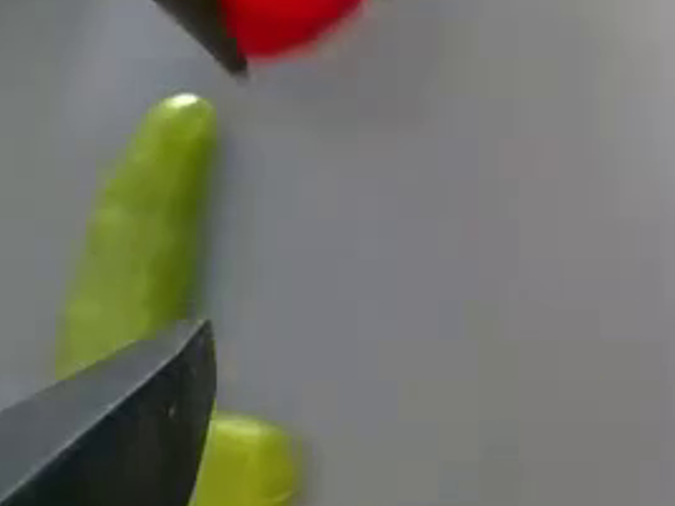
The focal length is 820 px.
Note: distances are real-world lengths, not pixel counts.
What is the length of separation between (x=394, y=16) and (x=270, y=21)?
0.486 feet

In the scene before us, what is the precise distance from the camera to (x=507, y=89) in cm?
36.6

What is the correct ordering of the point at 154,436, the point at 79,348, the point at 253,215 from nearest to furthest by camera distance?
the point at 154,436 → the point at 79,348 → the point at 253,215

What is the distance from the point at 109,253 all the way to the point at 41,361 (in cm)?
6.4

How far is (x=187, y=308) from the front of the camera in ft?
1.16

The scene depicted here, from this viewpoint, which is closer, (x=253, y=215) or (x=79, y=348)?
(x=79, y=348)

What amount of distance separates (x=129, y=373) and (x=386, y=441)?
0.805ft

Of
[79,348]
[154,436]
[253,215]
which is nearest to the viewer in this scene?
[154,436]

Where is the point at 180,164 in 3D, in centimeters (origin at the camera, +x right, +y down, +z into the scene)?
(-6.1, -3.5, 33.2)

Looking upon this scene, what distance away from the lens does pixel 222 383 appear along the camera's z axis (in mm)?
341

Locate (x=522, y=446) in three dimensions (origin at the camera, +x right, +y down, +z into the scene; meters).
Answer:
(0.073, 0.076, 0.317)

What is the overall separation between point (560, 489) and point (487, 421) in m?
0.04

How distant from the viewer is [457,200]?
353 mm

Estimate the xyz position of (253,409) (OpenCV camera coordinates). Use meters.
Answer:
(-0.032, 0.062, 0.336)

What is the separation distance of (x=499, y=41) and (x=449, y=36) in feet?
0.08

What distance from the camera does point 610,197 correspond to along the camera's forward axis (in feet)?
1.13

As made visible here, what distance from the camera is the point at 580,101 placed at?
1.181 ft

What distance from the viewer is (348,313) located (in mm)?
343

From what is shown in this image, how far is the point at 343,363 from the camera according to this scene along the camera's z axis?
337mm

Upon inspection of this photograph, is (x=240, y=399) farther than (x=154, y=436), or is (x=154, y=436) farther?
(x=240, y=399)

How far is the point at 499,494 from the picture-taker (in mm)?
313

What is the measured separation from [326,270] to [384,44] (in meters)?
0.11

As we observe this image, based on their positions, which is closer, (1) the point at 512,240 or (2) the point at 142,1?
(1) the point at 512,240
